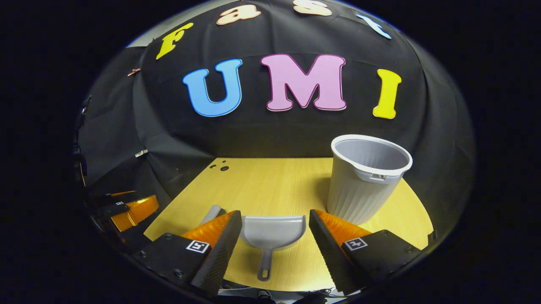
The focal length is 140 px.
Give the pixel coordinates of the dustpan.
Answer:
[272,232]

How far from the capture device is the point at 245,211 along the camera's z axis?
456 millimetres

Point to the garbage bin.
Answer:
(364,179)

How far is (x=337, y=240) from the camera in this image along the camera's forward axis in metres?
0.078

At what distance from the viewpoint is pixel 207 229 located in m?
0.096
